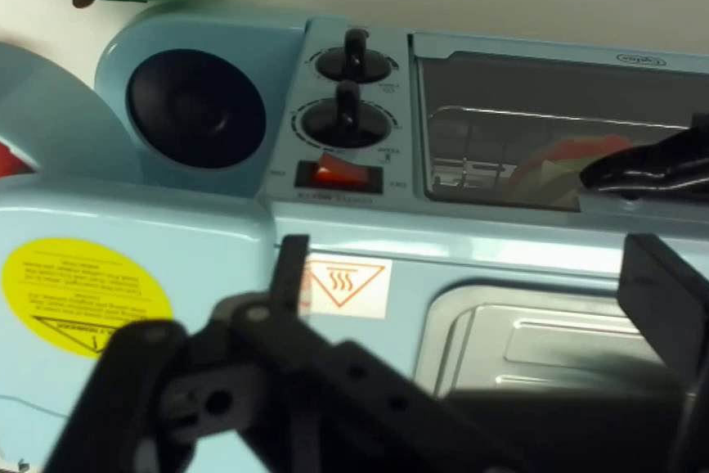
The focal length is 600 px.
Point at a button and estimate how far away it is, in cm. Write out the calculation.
Position in the image: (335, 175)
Edge pixels: (297, 169), (382, 176)
Size in the image = sqrt((382 - 297)**2 + (176 - 169)**2) = 85 px
Physical size ~ 3.1 cm
Distance = focal length * physical size / size in the image = 600 * 3.1 / 85 = 21.9 cm
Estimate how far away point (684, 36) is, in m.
0.362
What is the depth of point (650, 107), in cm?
29.7
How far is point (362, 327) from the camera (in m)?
0.225
